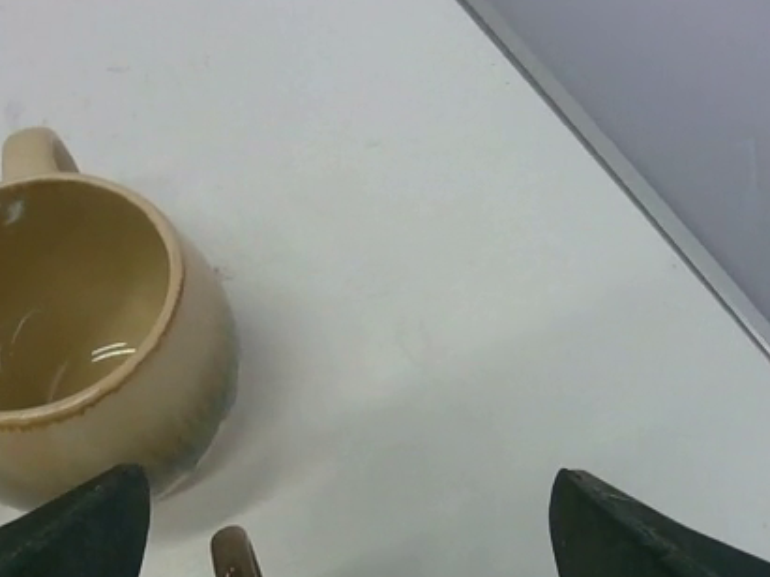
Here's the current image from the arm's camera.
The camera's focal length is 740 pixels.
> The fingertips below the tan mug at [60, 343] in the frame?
yes
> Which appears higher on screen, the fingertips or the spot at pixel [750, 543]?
the fingertips
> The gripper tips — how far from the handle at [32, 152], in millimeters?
approximately 163 mm
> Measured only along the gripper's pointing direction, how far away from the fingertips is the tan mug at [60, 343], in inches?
approximately 4.2 in
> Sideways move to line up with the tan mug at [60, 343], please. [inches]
left by 4.3 in
